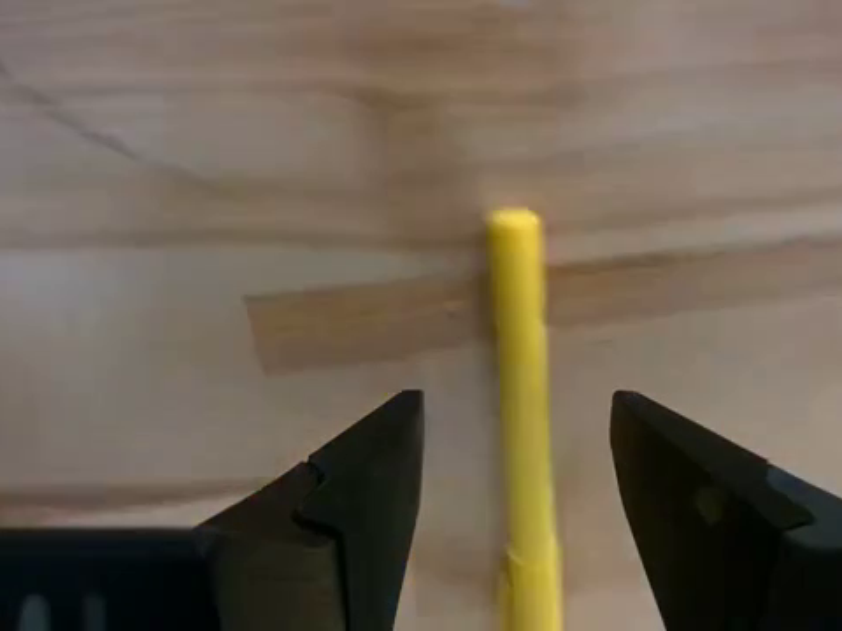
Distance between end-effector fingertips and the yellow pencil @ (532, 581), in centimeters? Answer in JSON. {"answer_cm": 6.3}
